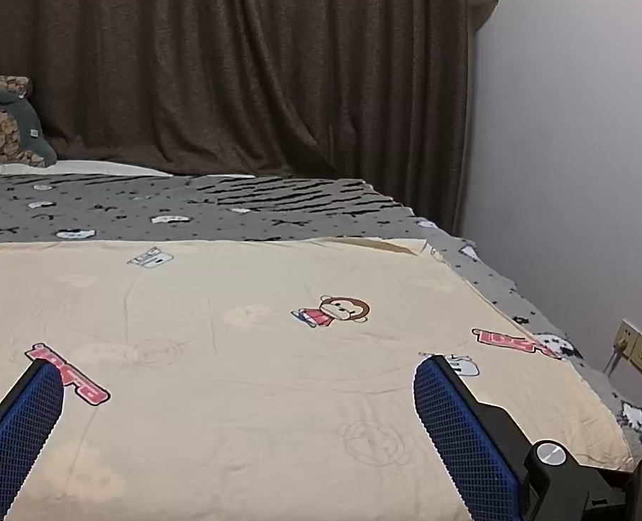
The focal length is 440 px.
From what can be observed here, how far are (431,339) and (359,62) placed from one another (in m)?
1.53

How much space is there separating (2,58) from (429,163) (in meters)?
2.05

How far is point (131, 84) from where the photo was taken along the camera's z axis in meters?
1.59

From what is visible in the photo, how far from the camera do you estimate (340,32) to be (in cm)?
171.6

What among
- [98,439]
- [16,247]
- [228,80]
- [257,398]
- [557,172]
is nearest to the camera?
[98,439]

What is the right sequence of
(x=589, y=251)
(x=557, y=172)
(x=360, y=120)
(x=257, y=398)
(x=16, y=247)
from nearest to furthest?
1. (x=257, y=398)
2. (x=16, y=247)
3. (x=589, y=251)
4. (x=557, y=172)
5. (x=360, y=120)

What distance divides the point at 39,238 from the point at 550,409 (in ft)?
3.08

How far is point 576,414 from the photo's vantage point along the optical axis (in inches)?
16.57

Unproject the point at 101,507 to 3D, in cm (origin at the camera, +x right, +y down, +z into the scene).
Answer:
(-16.5, 20.3, 27.6)

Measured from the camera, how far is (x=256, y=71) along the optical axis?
1643mm

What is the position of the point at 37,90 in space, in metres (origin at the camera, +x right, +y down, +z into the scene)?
(-1.236, -0.769, 1.541)

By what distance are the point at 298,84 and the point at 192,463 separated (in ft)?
5.55

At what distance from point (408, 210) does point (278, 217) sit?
0.38m

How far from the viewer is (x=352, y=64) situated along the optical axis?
1.78 meters

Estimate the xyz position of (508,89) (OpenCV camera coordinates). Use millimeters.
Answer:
(853, -718, 1686)

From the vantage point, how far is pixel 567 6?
4.009ft

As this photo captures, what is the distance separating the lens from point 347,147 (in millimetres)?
1903

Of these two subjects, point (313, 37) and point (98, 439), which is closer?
point (98, 439)

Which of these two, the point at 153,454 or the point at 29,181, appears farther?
the point at 29,181

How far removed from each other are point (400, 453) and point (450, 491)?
6.2 centimetres

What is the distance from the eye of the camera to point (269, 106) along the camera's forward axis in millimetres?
1705

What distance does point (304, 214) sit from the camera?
109.4 cm
